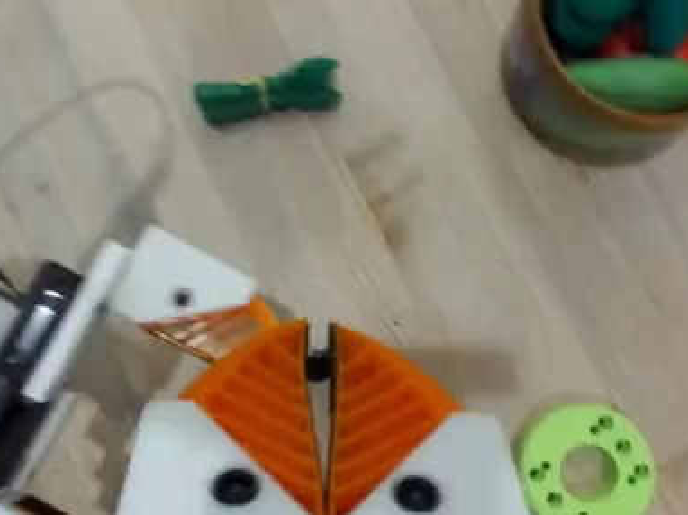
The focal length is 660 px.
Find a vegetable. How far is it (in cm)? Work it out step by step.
Pixel: (265, 87)
Edges: (196, 102), (333, 82)
Size in the image = sqrt((333 - 196)**2 + (102 - 82)**2) = 138 px
Physical size ~ 9.4 cm
Depth = focal length * physical size / size in the image = 660 * 9.4 / 138 = 45.0 cm
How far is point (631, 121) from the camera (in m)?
0.368
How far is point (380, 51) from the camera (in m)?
0.468
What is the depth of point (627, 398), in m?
0.456
